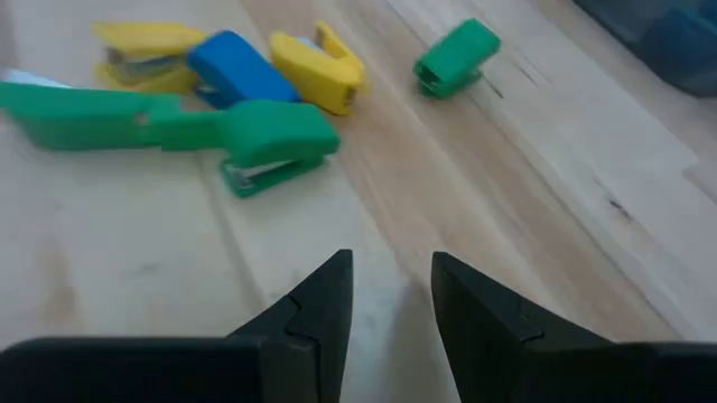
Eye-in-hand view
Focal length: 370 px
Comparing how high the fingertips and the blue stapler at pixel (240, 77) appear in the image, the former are lower.
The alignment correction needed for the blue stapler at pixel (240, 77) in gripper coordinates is 0.051 m left and 0.052 m up.
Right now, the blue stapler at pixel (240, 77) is 0.080 m from the gripper tips.
